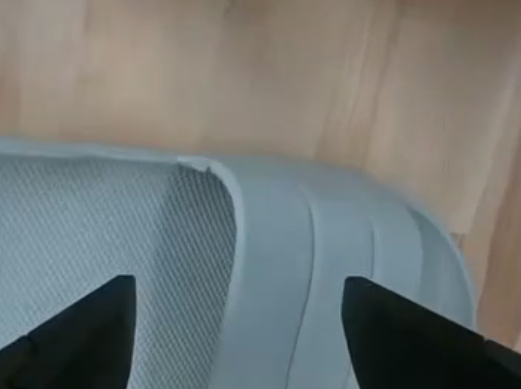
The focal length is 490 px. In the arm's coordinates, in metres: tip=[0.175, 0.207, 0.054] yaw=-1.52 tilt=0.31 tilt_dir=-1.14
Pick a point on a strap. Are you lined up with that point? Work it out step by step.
Strap: at (299, 288)
Spot straight below the gripper: (229, 280)
Offset right in the image ≈ 0.020 m
Offset up in the image ≈ -0.005 m
Image right, in the arm's axes = (cos(yaw), sin(yaw)) = (cos(-1.52), sin(-1.52)) = (0.051, -0.999)
Image up, in the arm's axes = (-sin(yaw), cos(yaw)) = (0.999, 0.051)
Move = offset right · image right + offset up · image up = 0.020 · (0.051, -0.999) + (-0.005) · (0.999, 0.051) = (-0.004, -0.020) m
Goal = tip + move = (0.175, 0.207) + (-0.004, -0.020) = (0.171, 0.187) m
Length of the move = √((-0.004)² + (-0.020)²) = 0.02040 m
Lined up (within 0.02 m)? 0.02040 ≥ 0.02, so no
